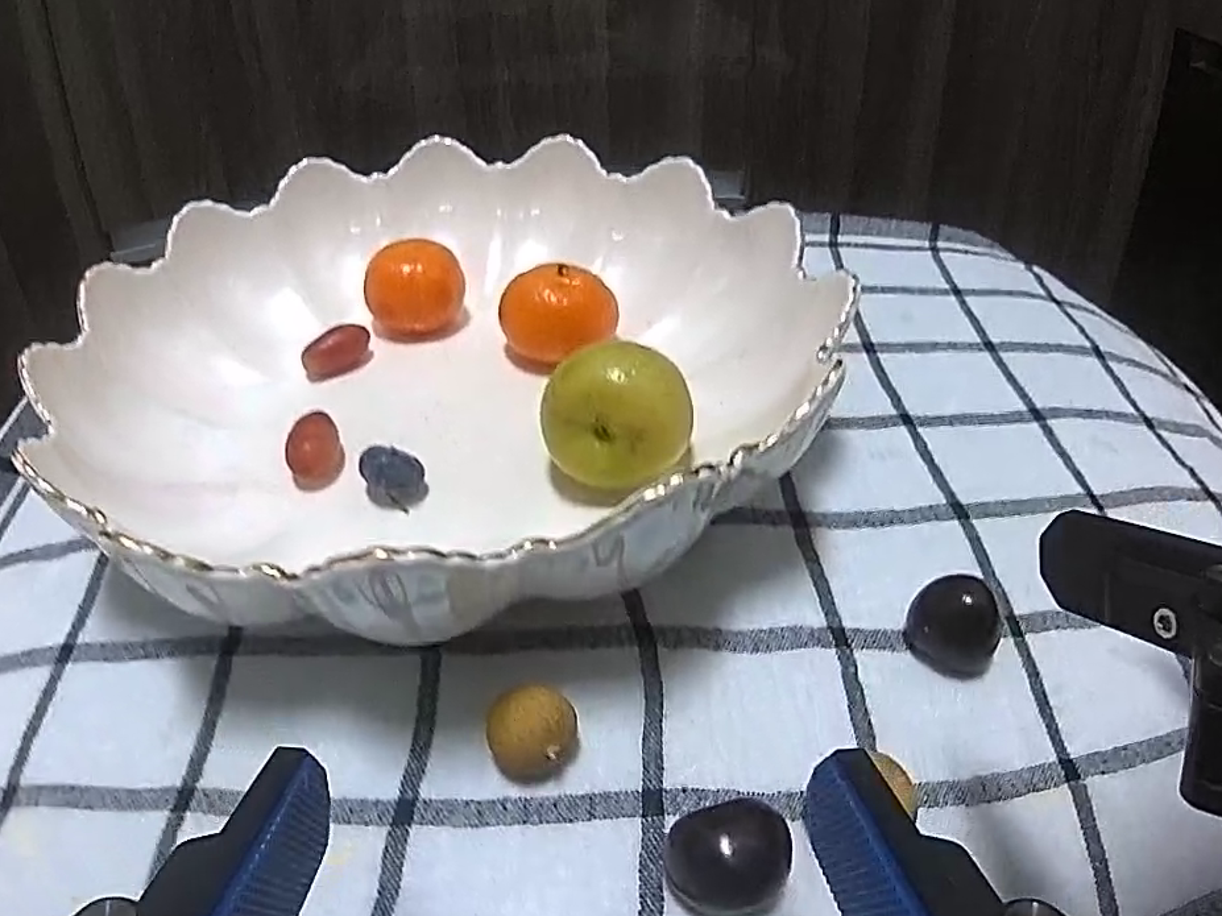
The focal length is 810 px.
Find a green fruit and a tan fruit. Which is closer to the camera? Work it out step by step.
Green fruit: pixel (616, 414), depth ≈ 23.8 cm
Tan fruit: pixel (530, 732), depth ≈ 19.1 cm
Comparison: 19.1 < 23.8
Closer: tan fruit
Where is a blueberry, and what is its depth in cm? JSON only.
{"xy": [392, 475], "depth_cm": 25.3}
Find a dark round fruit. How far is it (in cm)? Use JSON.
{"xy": [727, 859], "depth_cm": 16.2}
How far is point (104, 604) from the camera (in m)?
0.241
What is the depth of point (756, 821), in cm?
16.6
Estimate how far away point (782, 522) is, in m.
0.264
